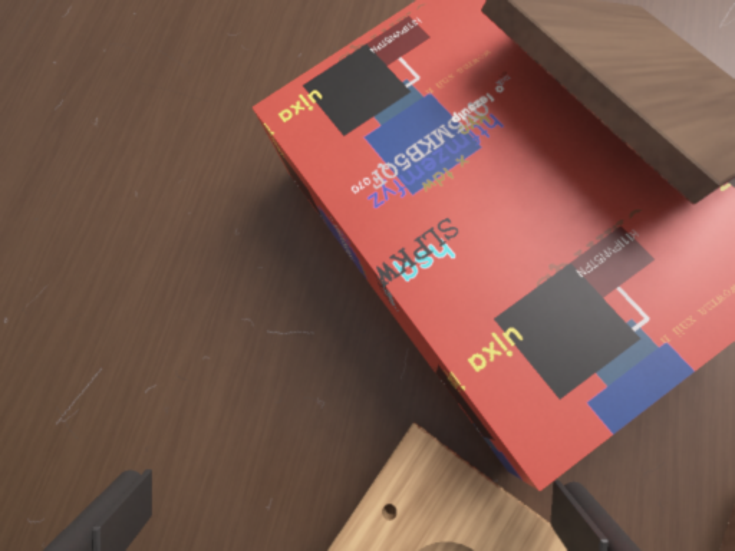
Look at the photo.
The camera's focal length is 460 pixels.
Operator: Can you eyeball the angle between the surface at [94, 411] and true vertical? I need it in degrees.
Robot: Roughly 90 deg.
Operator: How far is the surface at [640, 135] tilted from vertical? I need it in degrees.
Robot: Roughly 35 deg.
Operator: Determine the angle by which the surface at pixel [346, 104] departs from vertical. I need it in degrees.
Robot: Roughly 90 deg.
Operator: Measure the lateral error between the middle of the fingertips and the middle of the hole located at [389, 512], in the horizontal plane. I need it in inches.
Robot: Roughly 0.4 inches.
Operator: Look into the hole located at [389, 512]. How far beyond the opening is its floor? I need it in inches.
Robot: Roughly 0.3 inches.
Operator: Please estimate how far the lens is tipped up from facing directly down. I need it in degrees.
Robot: Roughly 19 deg.
